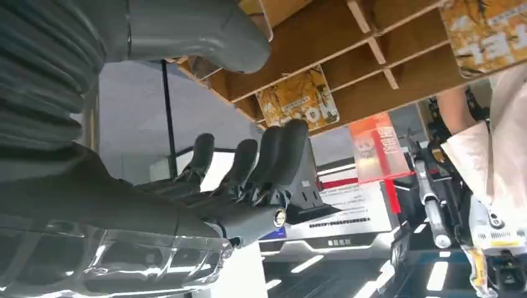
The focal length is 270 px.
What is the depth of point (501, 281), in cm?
158.0
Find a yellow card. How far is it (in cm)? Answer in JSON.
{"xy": [299, 100], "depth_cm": 18.9}
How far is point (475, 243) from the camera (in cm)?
159.5
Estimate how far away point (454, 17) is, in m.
0.137
